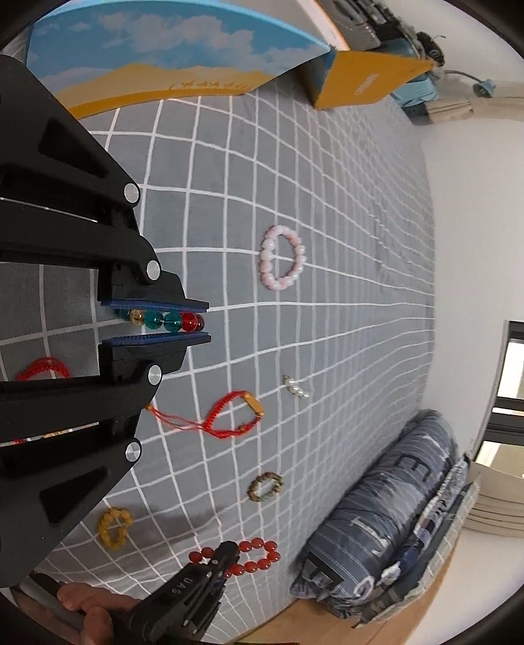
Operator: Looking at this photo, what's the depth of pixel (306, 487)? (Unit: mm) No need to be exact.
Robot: 376
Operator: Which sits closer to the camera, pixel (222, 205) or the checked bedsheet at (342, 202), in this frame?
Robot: pixel (222, 205)
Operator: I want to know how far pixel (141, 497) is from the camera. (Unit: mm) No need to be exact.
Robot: 167
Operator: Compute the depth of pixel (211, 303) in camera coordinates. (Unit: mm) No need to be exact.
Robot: 205
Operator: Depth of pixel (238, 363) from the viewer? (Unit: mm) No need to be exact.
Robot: 232
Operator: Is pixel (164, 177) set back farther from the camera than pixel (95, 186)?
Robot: yes
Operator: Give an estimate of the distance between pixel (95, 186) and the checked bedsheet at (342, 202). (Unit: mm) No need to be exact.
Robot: 403
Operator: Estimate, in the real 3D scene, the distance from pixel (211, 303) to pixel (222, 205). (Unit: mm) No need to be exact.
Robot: 87
